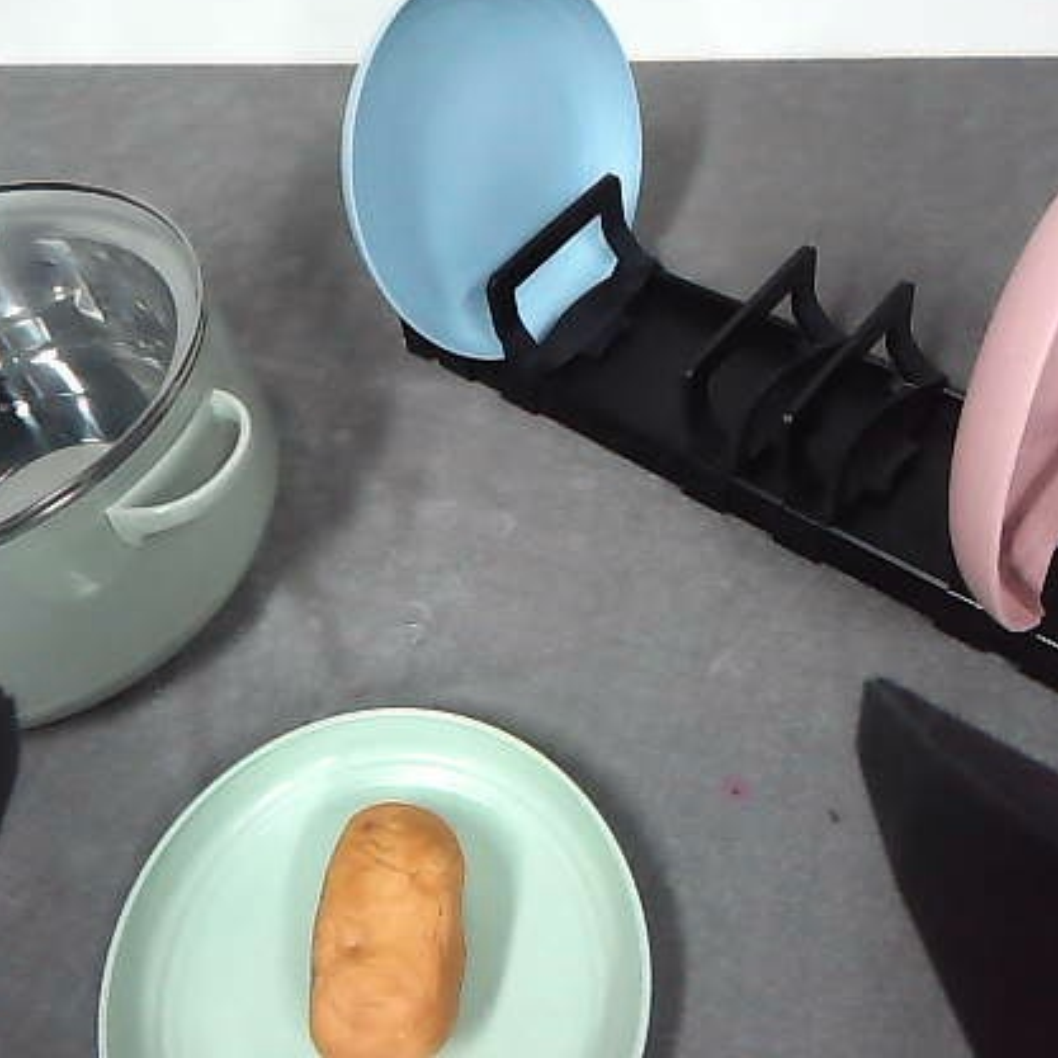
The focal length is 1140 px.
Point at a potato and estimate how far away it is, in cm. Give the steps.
Pixel: (386, 919)
Endpoints: (313, 929), (463, 929)
Size in the image = 463 - 313 = 150 px
Real size ≈ 5.2 cm
Depth = focal length × real size / size in the image = 1140 × 5.2 / 150 = 39.5 cm
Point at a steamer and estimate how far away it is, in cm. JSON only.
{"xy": [112, 577], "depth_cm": 46.8}
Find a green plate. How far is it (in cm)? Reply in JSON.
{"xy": [214, 932], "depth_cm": 44.6}
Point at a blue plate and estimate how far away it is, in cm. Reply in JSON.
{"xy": [480, 120], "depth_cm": 59.9}
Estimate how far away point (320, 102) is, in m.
0.849
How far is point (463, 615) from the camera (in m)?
0.535
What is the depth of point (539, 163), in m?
0.627
